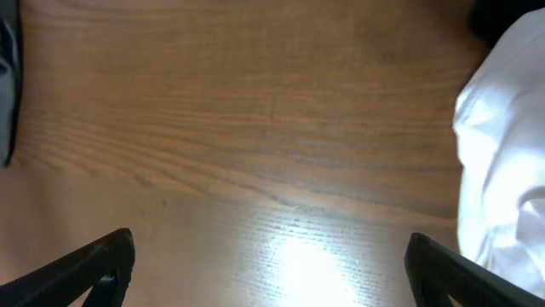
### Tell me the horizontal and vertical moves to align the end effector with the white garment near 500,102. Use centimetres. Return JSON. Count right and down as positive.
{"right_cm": 14.2, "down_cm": -2.9}

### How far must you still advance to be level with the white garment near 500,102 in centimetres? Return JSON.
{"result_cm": 9.5}

